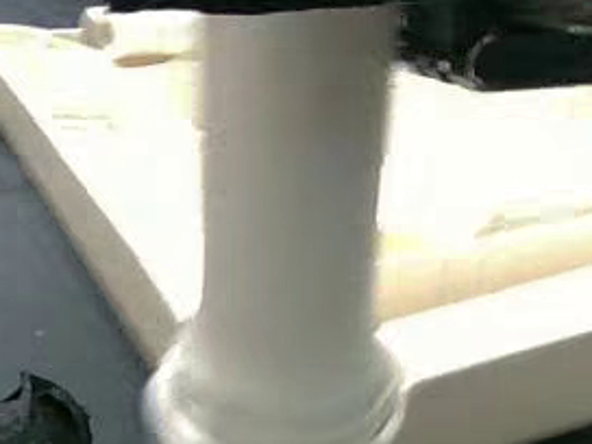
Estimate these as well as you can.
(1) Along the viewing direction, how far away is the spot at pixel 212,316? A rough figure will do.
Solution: 173 mm, roughly.
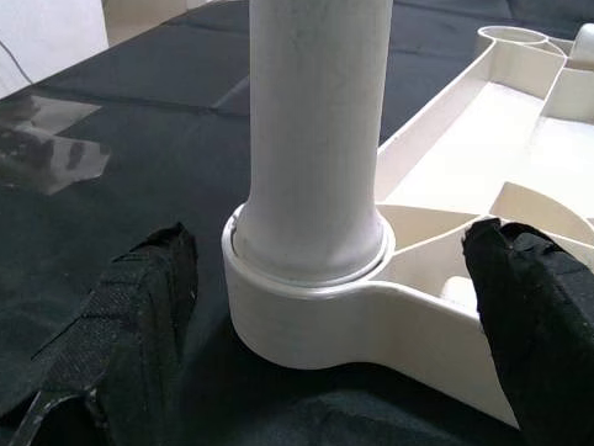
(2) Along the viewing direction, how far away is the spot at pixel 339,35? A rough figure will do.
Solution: 109 mm, roughly.
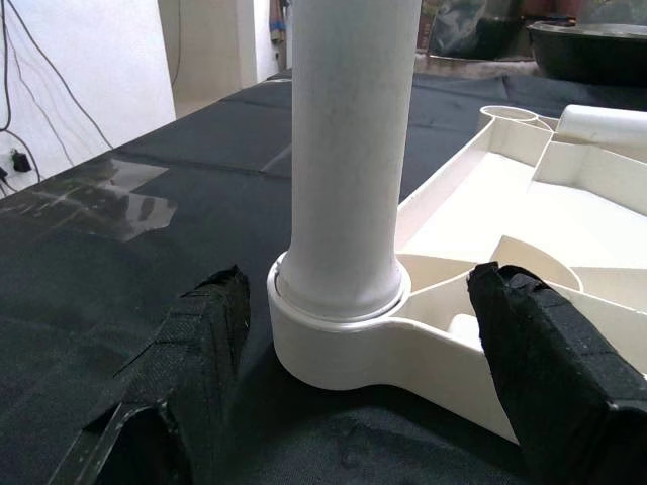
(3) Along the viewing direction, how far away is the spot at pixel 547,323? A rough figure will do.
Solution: 73 mm, roughly.
